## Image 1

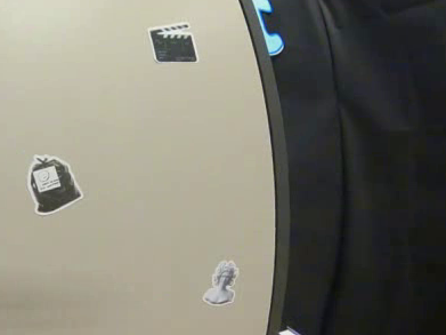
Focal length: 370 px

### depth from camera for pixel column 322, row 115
In this image, the depth of pixel column 322, row 115 is roughly 0.878 m.

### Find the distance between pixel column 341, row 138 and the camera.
The camera is separated from pixel column 341, row 138 by 0.903 m.

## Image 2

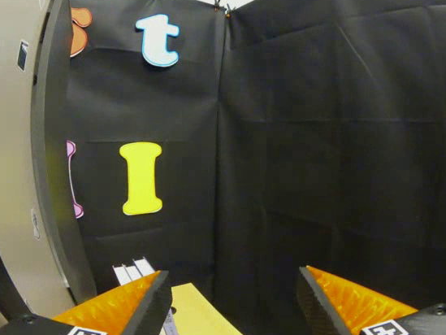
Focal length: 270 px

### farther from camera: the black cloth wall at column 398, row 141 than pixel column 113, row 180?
nope

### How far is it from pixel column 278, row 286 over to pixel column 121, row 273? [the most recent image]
The straight-line distance between pixel column 278, row 286 and pixel column 121, row 273 is 0.490 m.

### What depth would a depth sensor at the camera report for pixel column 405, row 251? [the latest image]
Seen from the camera, pixel column 405, row 251 lies at a depth of 0.457 m.

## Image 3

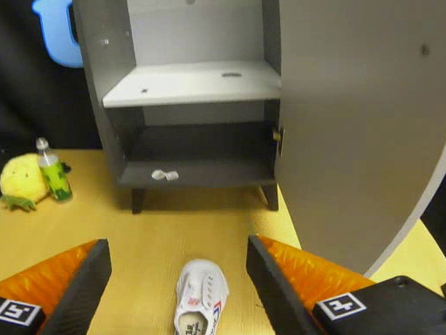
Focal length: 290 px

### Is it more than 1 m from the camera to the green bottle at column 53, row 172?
nope

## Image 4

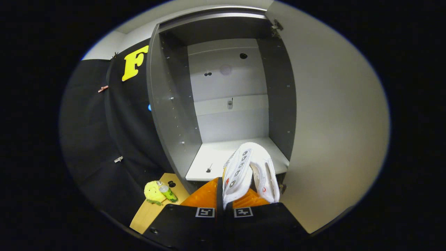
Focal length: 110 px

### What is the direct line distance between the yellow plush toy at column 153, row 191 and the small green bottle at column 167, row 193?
The yellow plush toy at column 153, row 191 and the small green bottle at column 167, row 193 are 0.100 m apart.

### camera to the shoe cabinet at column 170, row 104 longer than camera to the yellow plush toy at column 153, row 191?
nope

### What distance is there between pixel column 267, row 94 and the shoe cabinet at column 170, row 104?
In the real scene, pixel column 267, row 94 and the shoe cabinet at column 170, row 104 are separated by 0.420 m, point to point.

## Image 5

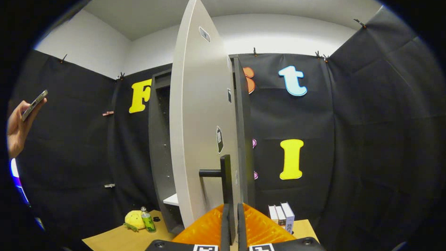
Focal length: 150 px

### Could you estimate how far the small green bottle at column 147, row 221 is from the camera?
The z-distance from the camera to the small green bottle at column 147, row 221 is 0.622 m.

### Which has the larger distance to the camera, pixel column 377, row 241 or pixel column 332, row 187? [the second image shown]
Of pixel column 377, row 241 and pixel column 332, row 187, the more remote from the camera is pixel column 332, row 187.

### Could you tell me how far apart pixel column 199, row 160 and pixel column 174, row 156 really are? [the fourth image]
The Euclidean distance from pixel column 199, row 160 to pixel column 174, row 156 measures 0.140 m.

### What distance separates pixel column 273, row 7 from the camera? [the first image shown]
The scene depth at pixel column 273, row 7 is 0.855 m.

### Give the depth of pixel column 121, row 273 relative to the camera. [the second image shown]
The photo places pixel column 121, row 273 at a depth of 0.516 m.

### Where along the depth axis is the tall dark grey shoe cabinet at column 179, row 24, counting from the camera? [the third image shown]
From the lens, the tall dark grey shoe cabinet at column 179, row 24 is about 0.639 m away.

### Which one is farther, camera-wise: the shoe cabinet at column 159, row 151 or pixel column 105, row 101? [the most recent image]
Of the shoe cabinet at column 159, row 151 and pixel column 105, row 101, the one with the larger depth is pixel column 105, row 101.

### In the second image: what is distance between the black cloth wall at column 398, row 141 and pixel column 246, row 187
The real-world distance between the black cloth wall at column 398, row 141 and pixel column 246, row 187 is approximately 0.490 m.

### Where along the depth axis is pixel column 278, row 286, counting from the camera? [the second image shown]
The camera sees pixel column 278, row 286 at a depth of 0.756 m.

